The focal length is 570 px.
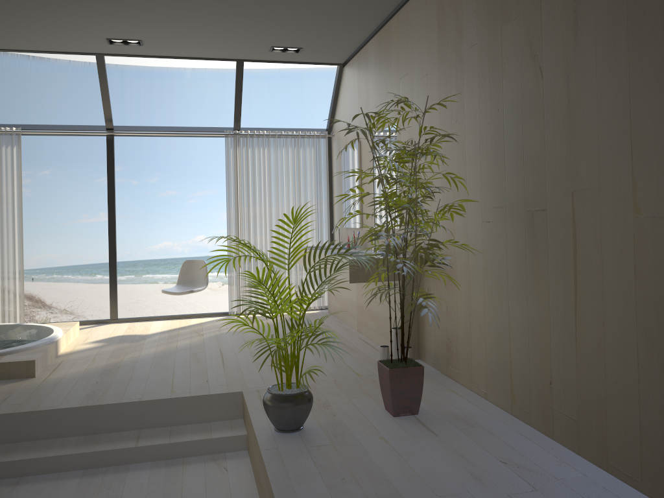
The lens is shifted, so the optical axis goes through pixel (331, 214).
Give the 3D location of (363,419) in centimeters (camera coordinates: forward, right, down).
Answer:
(306, 17, 109)

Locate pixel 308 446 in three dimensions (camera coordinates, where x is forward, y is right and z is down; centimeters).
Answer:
(271, -11, 110)

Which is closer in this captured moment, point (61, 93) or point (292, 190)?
point (292, 190)

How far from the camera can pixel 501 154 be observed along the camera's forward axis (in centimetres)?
312

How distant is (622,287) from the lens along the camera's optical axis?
2.26 m

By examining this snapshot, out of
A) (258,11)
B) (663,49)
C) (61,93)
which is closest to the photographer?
(663,49)

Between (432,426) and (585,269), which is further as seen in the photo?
(432,426)

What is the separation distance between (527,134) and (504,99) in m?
0.30

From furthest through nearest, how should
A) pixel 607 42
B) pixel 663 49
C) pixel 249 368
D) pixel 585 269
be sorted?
pixel 249 368 → pixel 585 269 → pixel 607 42 → pixel 663 49

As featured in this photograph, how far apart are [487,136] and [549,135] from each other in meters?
0.58

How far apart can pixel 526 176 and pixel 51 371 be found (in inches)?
142

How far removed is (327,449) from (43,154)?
48.4 ft

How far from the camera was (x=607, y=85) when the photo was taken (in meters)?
2.32

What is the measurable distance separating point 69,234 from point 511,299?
1464cm

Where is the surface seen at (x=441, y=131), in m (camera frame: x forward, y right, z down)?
(3.85, 0.74, -0.56)

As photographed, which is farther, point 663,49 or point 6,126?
point 6,126

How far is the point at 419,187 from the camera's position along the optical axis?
10.7ft

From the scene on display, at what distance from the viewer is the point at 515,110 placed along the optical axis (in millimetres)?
2975

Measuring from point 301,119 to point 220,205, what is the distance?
3.43 m

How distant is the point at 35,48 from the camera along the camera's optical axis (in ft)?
17.8

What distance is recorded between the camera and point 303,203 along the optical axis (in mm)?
6689

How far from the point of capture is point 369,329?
5068 mm

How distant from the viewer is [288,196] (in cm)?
661
